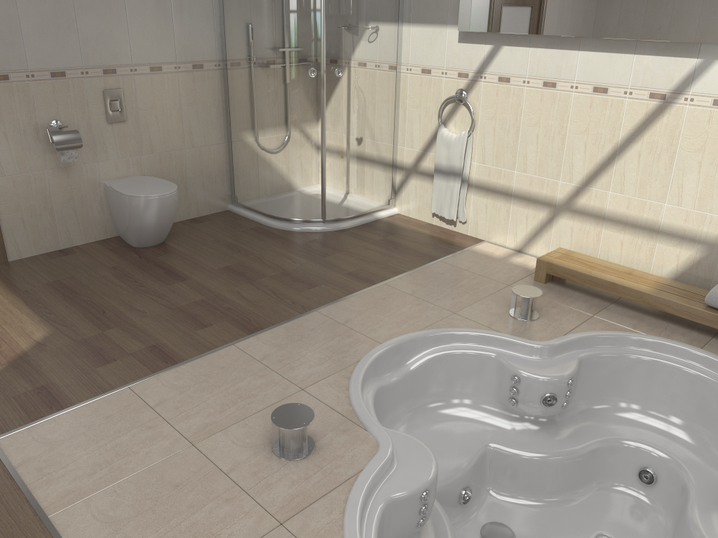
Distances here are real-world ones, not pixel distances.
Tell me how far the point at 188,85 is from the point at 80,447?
2.71 m

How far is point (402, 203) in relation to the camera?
4.60m

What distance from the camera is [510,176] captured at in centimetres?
388

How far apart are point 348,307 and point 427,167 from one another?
1560mm

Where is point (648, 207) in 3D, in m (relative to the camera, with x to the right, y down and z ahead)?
(1.55, -0.33, 3.32)

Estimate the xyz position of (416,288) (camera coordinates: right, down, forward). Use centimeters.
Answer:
(32, 11, 343)

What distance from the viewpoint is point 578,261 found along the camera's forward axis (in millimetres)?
3464

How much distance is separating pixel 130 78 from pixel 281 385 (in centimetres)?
239

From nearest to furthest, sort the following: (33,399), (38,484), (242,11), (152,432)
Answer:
(38,484), (152,432), (33,399), (242,11)

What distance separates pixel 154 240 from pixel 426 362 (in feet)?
6.50

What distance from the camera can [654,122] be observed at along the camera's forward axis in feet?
10.5

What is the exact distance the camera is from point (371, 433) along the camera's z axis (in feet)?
7.37

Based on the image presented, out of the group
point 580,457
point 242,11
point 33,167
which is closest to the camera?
point 580,457

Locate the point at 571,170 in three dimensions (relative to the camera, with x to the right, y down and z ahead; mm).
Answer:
(1222, -568, 3583)

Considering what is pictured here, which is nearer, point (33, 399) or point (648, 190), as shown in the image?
point (33, 399)

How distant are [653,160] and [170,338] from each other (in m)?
2.59

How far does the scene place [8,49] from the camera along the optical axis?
3.35 meters

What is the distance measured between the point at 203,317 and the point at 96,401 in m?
0.76

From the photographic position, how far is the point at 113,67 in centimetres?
377

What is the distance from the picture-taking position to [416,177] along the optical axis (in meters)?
4.44

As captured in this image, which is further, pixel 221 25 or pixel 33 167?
pixel 221 25

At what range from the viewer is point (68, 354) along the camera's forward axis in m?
2.72

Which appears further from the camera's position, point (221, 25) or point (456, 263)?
point (221, 25)
